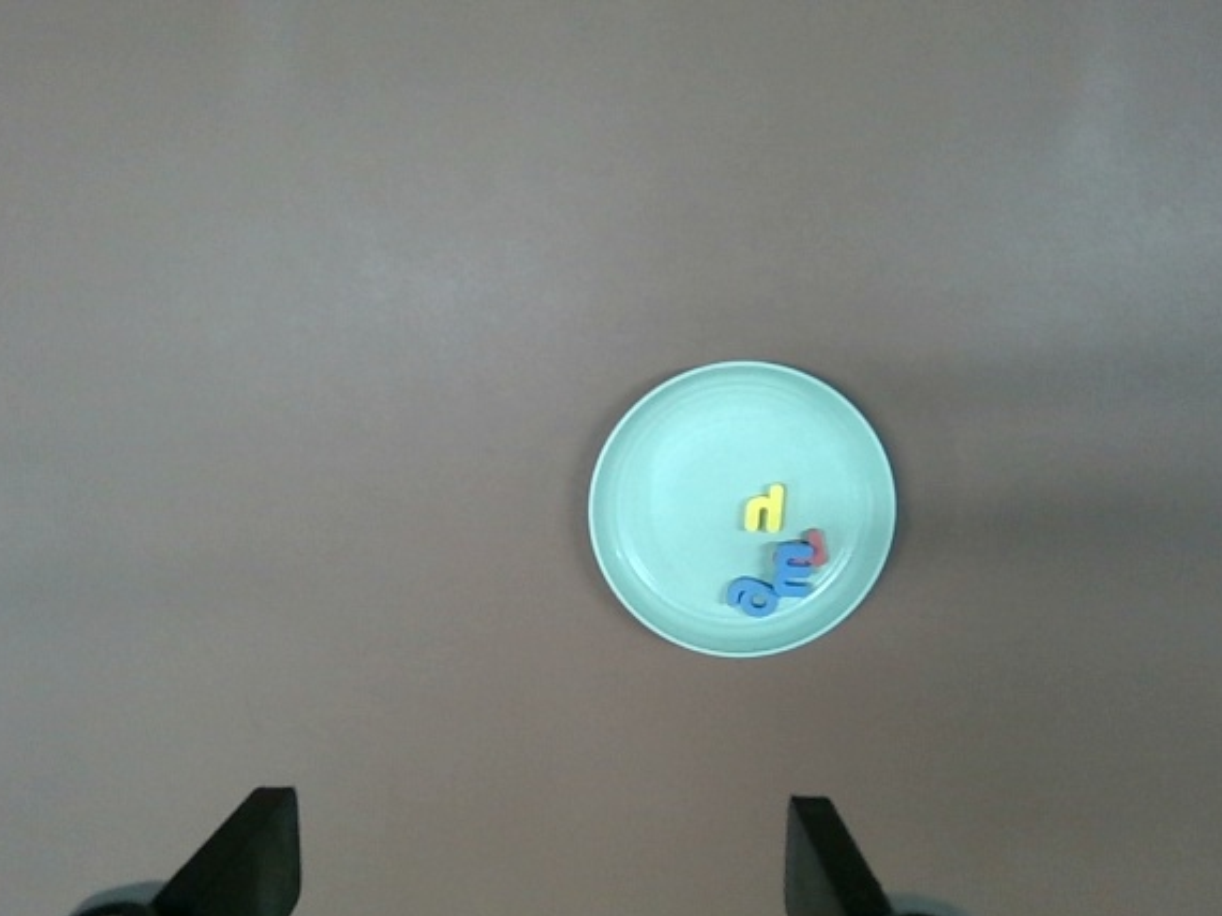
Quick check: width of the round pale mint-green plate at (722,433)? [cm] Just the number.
20.0
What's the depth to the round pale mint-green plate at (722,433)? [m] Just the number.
0.559
